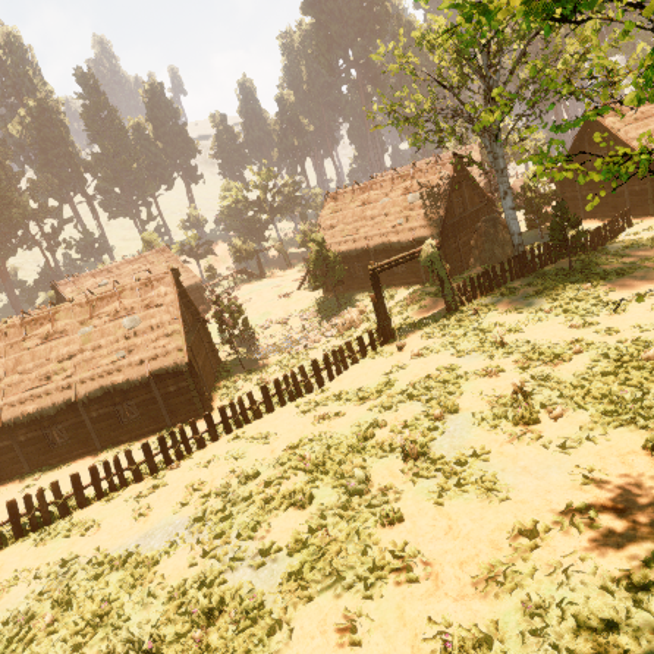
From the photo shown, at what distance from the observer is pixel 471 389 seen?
50.1ft

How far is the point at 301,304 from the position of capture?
4132cm

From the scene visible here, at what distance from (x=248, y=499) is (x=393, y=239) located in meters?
24.5

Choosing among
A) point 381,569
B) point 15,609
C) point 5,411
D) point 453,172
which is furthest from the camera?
point 453,172

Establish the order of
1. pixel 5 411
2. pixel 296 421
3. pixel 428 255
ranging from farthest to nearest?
pixel 5 411 > pixel 428 255 > pixel 296 421

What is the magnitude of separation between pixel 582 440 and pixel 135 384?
21.1 m

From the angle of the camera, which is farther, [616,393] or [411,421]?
[411,421]

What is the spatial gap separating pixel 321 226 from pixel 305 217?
29760 millimetres

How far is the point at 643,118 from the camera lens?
33.8 metres

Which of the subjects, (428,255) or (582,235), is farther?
(582,235)

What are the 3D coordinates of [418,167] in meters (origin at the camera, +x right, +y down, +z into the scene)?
(6.75, -11.91, 34.85)

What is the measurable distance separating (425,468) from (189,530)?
644 cm

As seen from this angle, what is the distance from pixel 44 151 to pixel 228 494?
80.7 meters

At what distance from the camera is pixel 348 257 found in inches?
1469

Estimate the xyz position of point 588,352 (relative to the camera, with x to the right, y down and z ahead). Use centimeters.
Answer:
(822, 77, 1538)

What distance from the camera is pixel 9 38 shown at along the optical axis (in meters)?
70.6

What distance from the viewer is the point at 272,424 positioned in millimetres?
17997

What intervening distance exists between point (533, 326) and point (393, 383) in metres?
6.15

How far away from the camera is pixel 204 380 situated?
27.2 metres

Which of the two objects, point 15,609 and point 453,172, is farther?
point 453,172

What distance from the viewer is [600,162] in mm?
6038

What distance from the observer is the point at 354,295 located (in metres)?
37.9

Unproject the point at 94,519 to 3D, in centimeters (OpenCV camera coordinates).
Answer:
(-730, 600, 1458)
